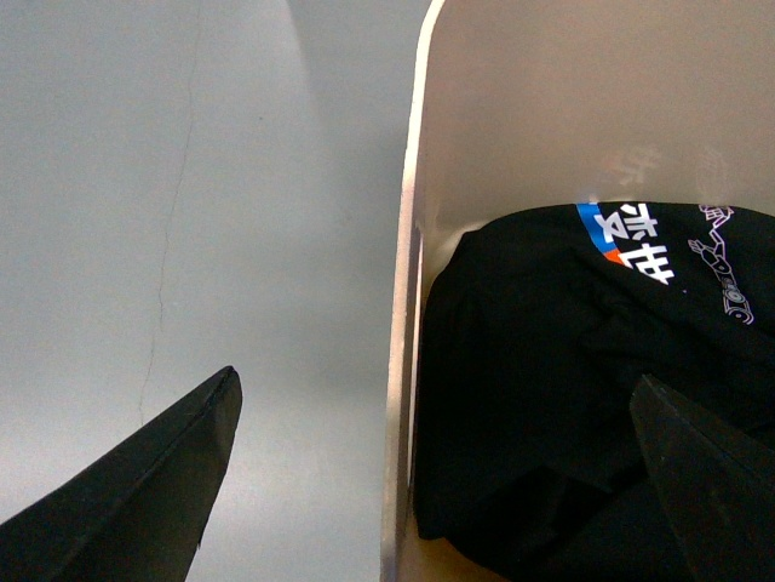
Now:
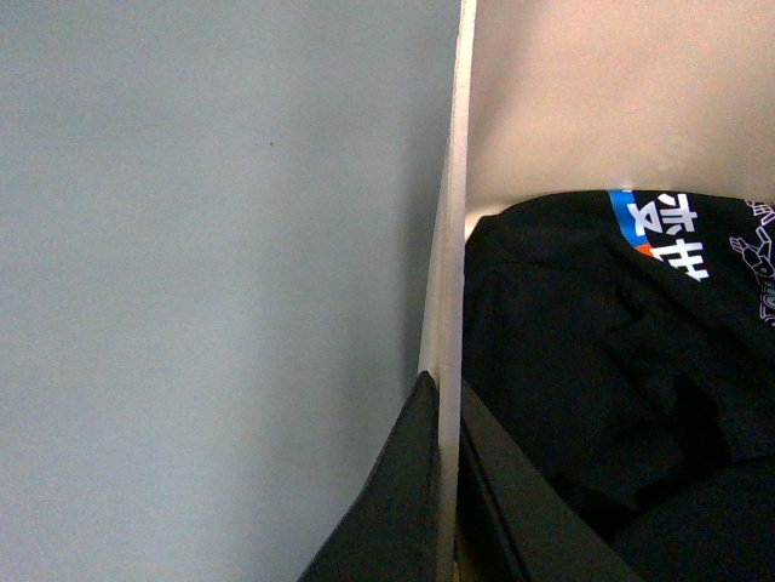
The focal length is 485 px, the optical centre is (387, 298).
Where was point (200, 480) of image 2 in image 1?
hidden
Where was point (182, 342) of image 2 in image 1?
[170, 317]
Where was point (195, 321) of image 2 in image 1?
[182, 295]
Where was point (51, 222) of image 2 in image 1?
[18, 195]
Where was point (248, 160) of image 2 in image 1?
[229, 119]
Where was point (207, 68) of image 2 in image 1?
[178, 20]
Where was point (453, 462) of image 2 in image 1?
on the gripper
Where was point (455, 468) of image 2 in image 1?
on the gripper
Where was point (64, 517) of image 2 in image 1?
hidden
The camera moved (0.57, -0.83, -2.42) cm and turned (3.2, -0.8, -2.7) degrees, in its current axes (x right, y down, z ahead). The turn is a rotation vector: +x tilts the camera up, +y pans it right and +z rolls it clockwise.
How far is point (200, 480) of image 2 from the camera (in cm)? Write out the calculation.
Same point in image 1: hidden, so can't triangulate
Depth: about 34.8 cm
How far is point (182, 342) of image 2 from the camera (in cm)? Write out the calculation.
Same point in image 1: (170, 317)
Lens distortion: small
With the camera's turn undone = (170, 317) rotated by (-3.2, 0.8, 2.7) degrees = (176, 334)
Shift in y = 334 - 342 = -8 px, too small to triangulate
Depth: about 38.0 cm
